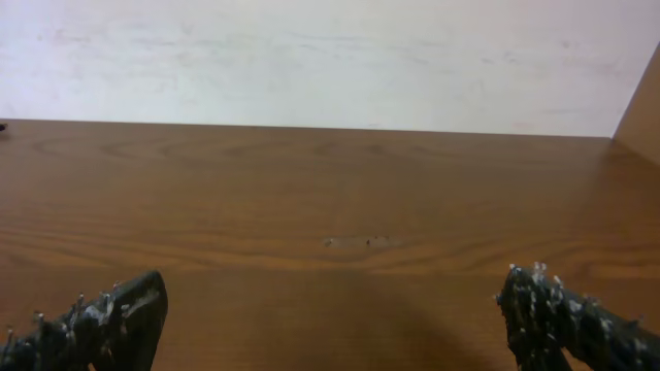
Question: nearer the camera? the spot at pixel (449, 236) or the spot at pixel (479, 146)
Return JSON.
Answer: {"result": "spot at pixel (449, 236)"}

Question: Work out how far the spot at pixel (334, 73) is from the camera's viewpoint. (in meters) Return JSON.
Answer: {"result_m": 0.567}

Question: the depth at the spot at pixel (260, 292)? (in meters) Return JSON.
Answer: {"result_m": 0.300}

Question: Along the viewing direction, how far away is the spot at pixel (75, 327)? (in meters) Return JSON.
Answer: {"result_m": 0.064}

